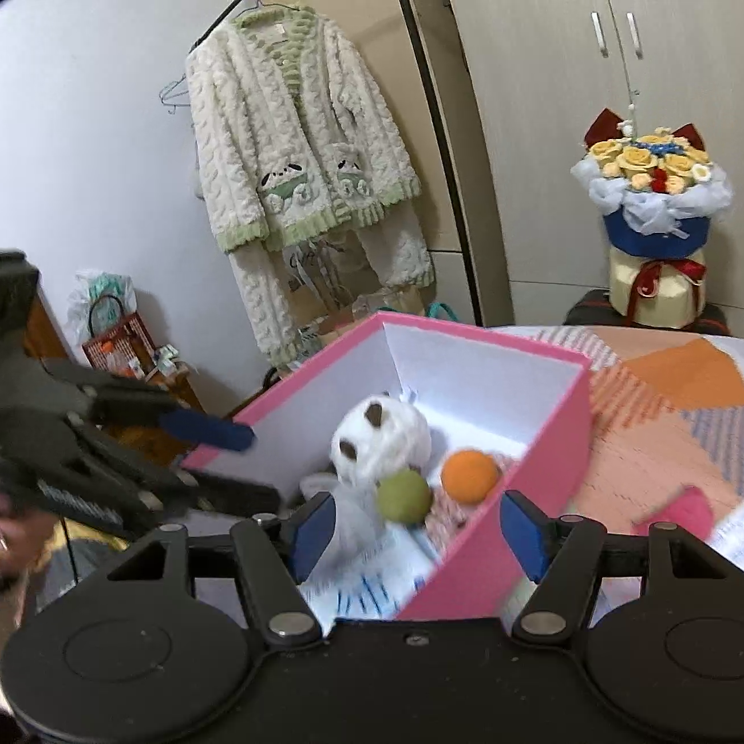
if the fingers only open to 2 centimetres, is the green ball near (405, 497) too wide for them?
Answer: Yep
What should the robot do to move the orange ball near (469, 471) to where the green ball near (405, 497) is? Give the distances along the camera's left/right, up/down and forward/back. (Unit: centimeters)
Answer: 4.3 centimetres to the left, 1.9 centimetres down, 0.8 centimetres forward
